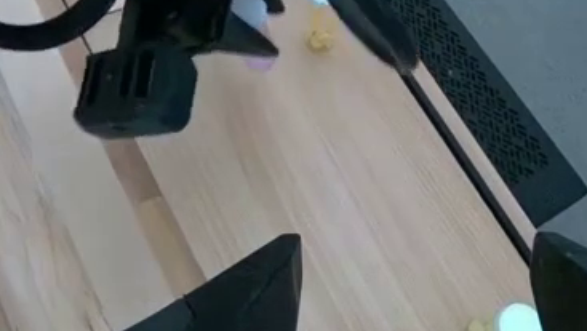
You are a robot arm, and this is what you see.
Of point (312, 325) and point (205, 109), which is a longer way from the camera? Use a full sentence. Between point (312, 325) and point (205, 109), the object deeper in the scene is point (205, 109).
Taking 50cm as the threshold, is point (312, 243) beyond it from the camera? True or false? False.
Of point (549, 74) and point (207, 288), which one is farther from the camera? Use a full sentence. Seen from the camera, of point (207, 288) and point (549, 74) the further one is point (549, 74).
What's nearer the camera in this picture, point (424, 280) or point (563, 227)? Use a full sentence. Comparing point (424, 280) with point (563, 227), the nearer to the camera is point (424, 280).
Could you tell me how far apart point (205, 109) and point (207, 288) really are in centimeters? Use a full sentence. As the crow flies, point (205, 109) to point (207, 288) is 32.0cm.
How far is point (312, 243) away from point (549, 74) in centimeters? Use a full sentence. The actual distance between point (312, 243) and point (549, 74) is close to 140.7cm.
